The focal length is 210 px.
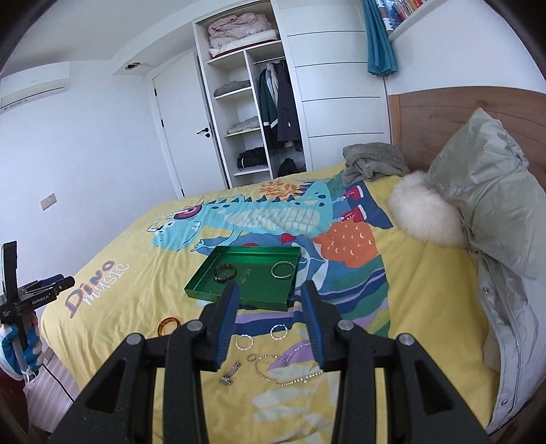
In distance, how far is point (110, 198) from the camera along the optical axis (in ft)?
5.558

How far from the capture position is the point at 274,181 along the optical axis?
1.386 meters

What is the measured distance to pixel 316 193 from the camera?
1.025 m

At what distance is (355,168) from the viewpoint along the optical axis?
870 millimetres

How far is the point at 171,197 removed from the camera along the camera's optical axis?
104.83 inches

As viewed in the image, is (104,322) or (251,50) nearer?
(104,322)

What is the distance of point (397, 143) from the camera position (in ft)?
3.768

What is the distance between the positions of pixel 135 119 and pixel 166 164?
2.630 feet

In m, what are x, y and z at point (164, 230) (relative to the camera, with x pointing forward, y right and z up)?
(1.033, -0.574, -0.001)

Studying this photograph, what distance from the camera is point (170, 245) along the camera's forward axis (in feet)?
2.790

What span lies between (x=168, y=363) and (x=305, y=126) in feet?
5.590

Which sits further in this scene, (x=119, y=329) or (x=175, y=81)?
(x=175, y=81)

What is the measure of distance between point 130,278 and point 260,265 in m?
0.549

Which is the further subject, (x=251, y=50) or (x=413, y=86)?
(x=251, y=50)

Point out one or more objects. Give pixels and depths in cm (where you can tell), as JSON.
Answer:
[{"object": "chain", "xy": [280, 384]}, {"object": "tray", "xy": [239, 298]}, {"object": "grey cloth", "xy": [372, 161], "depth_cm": 80.7}, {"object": "grey-green padded jacket", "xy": [495, 219]}, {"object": "hoops", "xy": [245, 342]}, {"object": "wooden headboard", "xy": [437, 113]}]

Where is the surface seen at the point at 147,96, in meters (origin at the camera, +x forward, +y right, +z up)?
(2.020, -1.651, 1.796)

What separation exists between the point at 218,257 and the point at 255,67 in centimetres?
173.5

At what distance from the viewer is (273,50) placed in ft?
4.294
